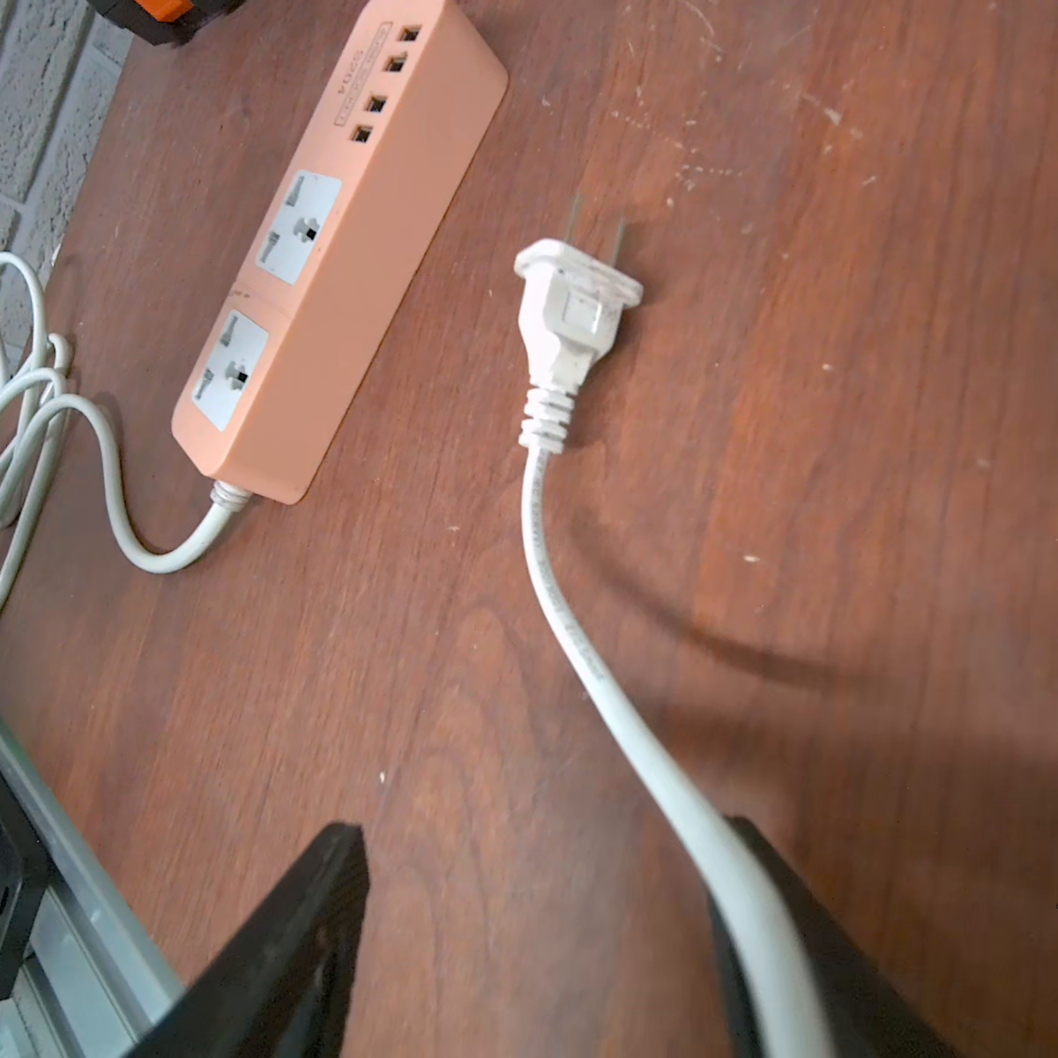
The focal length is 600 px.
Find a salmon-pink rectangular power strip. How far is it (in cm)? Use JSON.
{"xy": [406, 108], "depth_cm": 17.7}
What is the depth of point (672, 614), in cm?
12.4
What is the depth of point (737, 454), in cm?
12.4
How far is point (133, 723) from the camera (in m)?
0.245
